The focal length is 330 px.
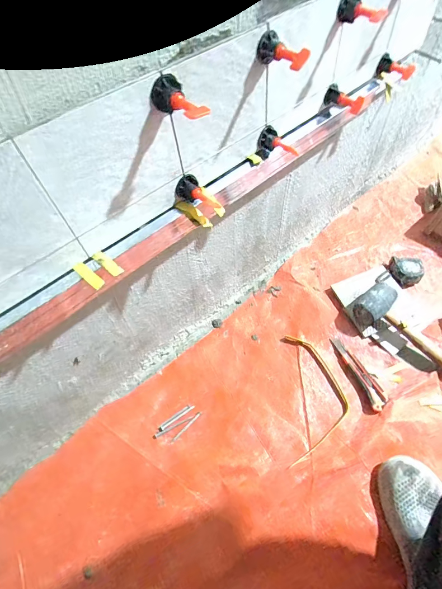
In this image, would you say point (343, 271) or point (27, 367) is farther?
point (343, 271)

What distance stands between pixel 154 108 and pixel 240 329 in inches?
19.72

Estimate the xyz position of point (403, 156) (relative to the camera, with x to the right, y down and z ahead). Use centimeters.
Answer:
(55.4, -41.9, 96.5)

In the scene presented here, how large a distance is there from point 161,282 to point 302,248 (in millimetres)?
439

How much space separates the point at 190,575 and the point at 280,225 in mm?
668

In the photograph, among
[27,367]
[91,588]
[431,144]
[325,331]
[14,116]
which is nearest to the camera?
[14,116]

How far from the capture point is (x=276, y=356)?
70.1 cm

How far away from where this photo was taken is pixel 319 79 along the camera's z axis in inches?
18.94

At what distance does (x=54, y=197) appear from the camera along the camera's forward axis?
327 mm

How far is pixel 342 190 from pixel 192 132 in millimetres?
582

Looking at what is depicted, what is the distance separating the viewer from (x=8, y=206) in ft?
0.999

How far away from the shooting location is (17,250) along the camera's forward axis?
1.098ft

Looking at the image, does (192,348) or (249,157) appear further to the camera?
(192,348)

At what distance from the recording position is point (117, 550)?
1.817ft

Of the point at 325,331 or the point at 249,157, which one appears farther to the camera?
the point at 325,331

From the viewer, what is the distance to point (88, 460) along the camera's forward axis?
0.624 meters

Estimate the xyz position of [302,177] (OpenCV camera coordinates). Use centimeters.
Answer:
(17.0, -24.0, 66.6)

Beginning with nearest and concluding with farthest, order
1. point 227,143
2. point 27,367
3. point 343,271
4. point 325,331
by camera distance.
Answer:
point 227,143 → point 27,367 → point 325,331 → point 343,271

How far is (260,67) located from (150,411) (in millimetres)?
602

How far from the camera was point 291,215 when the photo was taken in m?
0.744

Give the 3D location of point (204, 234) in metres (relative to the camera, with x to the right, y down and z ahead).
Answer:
(-0.027, -0.102, 0.565)

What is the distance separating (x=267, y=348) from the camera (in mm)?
711

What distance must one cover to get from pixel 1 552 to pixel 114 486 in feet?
0.654
